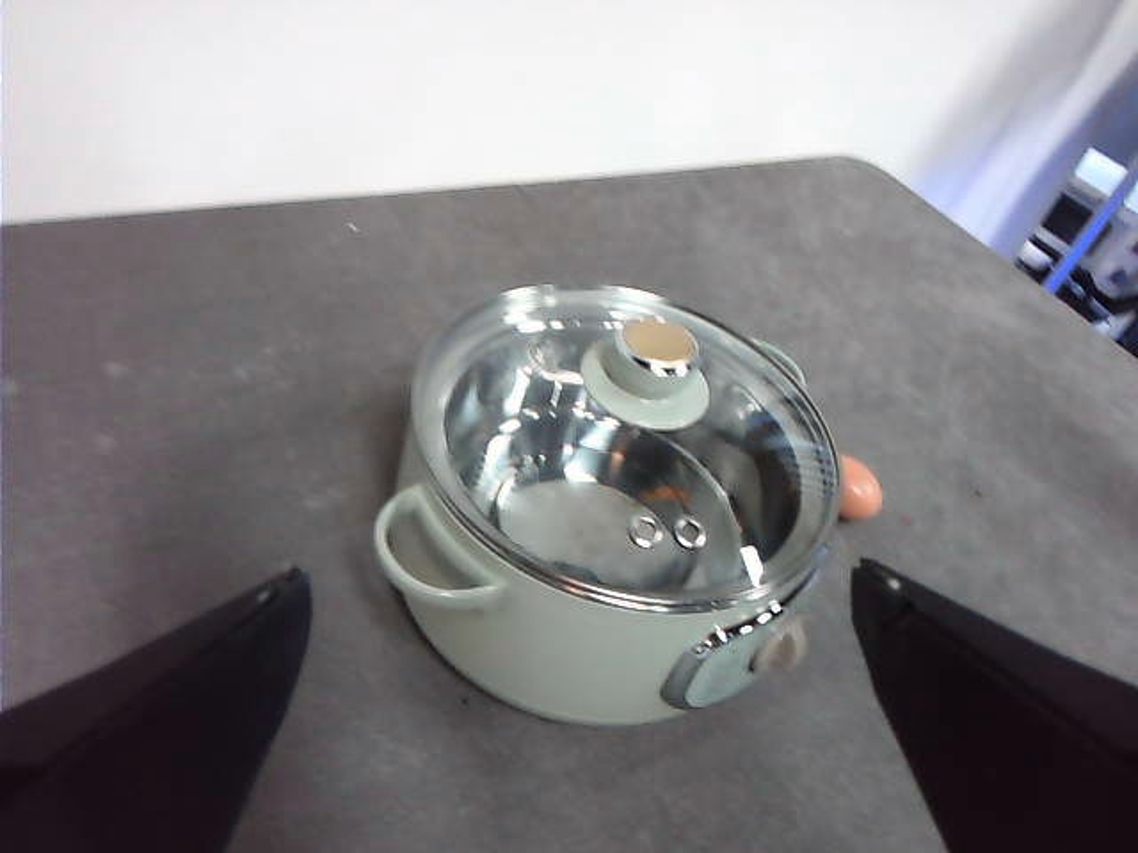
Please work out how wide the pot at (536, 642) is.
~22.1 cm
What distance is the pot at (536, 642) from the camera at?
~38.5 cm
